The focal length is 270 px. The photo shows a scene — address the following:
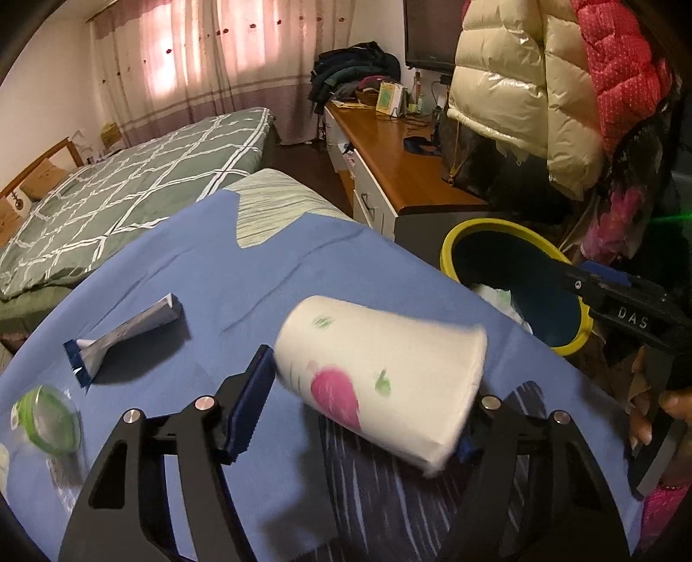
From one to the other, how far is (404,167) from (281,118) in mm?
2191

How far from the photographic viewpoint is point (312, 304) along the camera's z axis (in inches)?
4.64

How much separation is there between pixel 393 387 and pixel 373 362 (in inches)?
0.48

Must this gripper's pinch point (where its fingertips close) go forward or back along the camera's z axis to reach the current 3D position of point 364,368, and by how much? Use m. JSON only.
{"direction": "back", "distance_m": 0.039}

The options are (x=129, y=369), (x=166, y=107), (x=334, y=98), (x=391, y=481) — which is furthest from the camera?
(x=166, y=107)

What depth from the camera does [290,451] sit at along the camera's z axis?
0.404ft

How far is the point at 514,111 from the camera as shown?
0.292 metres

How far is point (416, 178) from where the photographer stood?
2.367 feet

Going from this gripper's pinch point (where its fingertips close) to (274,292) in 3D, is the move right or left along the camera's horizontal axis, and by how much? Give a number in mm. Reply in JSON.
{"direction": "left", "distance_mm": 51}

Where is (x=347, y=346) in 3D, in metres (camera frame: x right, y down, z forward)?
(0.002, 0.023, 0.099)

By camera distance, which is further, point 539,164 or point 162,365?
point 539,164

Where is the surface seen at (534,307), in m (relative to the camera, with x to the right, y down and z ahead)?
(0.326, 0.038, 0.367)

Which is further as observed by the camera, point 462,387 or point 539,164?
point 539,164

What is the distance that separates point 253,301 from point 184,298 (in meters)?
0.062

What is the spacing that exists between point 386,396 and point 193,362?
13.8cm

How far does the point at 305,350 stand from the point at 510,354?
0.492ft

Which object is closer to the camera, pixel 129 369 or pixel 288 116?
pixel 129 369

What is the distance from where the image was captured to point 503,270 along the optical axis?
395 mm

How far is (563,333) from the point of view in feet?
0.932

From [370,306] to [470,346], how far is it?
10.7cm

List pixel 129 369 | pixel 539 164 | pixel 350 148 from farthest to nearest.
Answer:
pixel 350 148
pixel 539 164
pixel 129 369

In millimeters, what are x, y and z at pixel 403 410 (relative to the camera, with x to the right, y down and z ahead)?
(19, 40, 78)

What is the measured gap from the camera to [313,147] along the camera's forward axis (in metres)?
2.534

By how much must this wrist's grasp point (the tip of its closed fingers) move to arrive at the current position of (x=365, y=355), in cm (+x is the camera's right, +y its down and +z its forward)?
(0.8, -0.9, -3.6)

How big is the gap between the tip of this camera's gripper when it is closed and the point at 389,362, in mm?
45

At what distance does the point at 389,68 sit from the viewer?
62.95 inches

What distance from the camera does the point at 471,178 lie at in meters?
0.634
